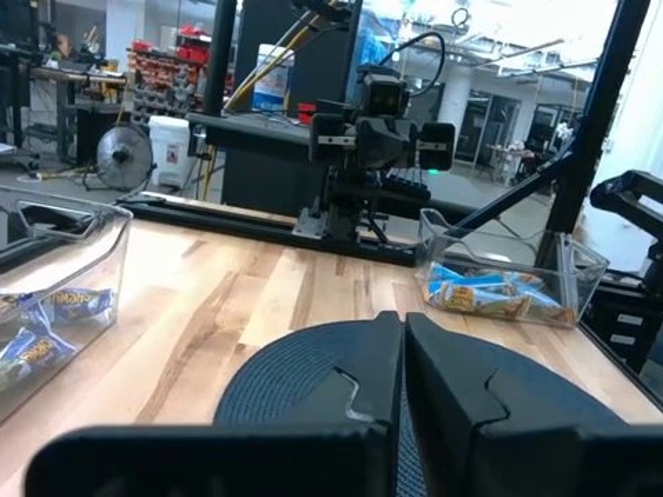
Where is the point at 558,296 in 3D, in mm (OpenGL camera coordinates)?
(418, -88, -793)

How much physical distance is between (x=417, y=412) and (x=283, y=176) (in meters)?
2.43

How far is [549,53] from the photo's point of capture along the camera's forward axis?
4583 millimetres

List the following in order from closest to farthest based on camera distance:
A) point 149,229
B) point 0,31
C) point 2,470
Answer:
point 2,470, point 149,229, point 0,31

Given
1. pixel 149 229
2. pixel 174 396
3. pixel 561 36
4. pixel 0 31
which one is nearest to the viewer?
pixel 174 396

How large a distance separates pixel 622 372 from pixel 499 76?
4.74 m

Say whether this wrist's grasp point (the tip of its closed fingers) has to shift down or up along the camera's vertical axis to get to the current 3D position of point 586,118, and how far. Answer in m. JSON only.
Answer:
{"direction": "up", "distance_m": 0.275}

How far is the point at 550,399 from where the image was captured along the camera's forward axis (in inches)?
21.45

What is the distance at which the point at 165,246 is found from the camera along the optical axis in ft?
2.71

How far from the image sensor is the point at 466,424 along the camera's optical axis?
0.196ft

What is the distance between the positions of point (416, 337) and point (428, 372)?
0.036ft

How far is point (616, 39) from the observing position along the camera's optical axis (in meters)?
0.78

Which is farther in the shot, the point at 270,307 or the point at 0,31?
the point at 0,31

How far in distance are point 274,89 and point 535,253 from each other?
1.38 m

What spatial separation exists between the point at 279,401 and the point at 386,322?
0.39 m

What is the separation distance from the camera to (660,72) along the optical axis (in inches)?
135.64

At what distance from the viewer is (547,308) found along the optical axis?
77.8 cm

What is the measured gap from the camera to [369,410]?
0.06m

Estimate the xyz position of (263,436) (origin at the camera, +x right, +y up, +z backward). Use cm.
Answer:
(-0.5, -1.5, -3.5)

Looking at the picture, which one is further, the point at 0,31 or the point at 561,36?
the point at 561,36

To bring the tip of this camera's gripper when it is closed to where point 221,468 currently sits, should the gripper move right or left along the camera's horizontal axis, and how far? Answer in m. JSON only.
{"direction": "left", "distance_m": 0.026}

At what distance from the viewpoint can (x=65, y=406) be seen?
1.361 ft

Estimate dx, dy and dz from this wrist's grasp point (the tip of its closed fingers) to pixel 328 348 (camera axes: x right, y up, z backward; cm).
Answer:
(-2.1, -10.7, -46.0)

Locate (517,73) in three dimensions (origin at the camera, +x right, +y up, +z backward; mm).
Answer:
(1976, 1857, -4628)

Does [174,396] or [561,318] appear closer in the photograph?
[174,396]

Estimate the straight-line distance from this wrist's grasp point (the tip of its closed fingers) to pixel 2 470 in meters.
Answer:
0.38

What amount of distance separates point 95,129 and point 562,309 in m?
4.16
